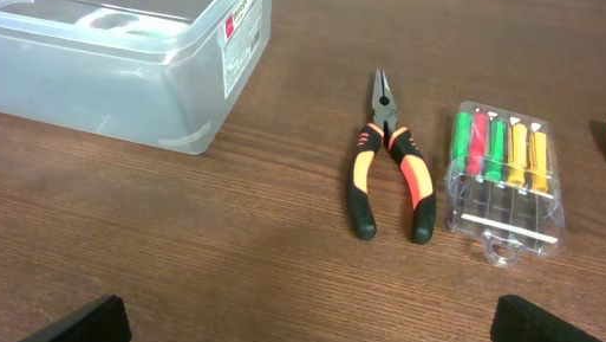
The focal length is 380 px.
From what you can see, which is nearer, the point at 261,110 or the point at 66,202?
the point at 66,202

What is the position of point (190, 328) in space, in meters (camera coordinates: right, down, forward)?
(-0.059, 0.083, 0.201)

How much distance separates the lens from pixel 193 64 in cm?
21.6

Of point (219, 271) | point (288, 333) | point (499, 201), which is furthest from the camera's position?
point (499, 201)

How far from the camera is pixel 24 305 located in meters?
0.205

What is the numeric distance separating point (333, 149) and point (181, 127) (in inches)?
4.27

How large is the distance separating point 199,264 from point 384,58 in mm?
251

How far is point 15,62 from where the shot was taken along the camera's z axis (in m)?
0.233

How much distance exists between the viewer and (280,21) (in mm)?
393

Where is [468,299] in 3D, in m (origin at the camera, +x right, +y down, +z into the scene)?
(0.094, 0.074, 0.216)

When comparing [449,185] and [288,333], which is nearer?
[288,333]

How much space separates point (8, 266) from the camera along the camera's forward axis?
8.59 inches

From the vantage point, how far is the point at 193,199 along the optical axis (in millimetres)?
252

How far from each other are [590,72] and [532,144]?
0.522 ft

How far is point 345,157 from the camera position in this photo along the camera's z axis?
0.280 m

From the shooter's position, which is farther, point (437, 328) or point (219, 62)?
point (219, 62)

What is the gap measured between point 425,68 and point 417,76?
1.8 cm

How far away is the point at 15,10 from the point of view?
1.269 ft

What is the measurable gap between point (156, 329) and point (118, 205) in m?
0.088

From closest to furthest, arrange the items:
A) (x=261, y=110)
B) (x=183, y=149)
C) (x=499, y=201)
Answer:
(x=499, y=201) < (x=183, y=149) < (x=261, y=110)

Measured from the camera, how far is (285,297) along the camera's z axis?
21.3 cm

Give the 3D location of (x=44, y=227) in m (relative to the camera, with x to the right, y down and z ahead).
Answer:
(-0.159, 0.035, 0.235)

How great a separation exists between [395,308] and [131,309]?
5.66 inches
